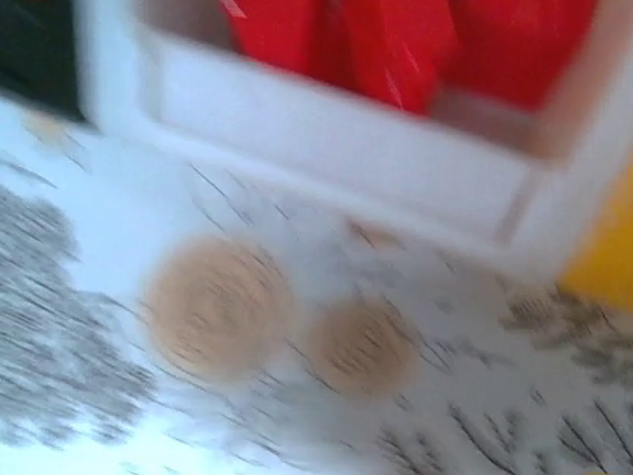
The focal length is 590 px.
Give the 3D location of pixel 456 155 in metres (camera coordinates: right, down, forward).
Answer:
(0.031, -0.018, 0.131)

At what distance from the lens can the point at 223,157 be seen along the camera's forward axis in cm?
14.1

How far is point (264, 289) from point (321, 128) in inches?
2.16

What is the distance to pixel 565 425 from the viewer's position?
158mm

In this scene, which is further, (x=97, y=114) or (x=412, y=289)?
(x=412, y=289)

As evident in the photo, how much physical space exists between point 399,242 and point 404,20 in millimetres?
63

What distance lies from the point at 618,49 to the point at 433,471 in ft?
0.365

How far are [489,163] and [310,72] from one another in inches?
1.97

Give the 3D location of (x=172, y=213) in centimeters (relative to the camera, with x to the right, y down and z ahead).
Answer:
(-4.2, -0.7, 17.7)

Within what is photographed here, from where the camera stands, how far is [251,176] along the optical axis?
0.143m

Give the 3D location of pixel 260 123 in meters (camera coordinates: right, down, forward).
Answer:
(-0.013, -0.026, 0.137)

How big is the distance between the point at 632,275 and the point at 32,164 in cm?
16.7

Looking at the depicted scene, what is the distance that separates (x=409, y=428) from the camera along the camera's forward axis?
0.159 metres

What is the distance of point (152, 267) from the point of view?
173mm

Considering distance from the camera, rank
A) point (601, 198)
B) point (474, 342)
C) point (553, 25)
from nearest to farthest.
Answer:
1. point (601, 198)
2. point (553, 25)
3. point (474, 342)

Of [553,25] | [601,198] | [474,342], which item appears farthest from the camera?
[474,342]

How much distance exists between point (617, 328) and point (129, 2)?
151 mm

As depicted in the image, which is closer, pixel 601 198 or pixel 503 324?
pixel 601 198

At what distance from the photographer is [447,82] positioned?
169 millimetres

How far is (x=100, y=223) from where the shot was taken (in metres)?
0.177

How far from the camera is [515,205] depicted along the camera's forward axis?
130 mm

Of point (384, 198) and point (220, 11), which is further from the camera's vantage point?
point (220, 11)

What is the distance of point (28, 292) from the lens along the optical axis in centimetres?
17.2
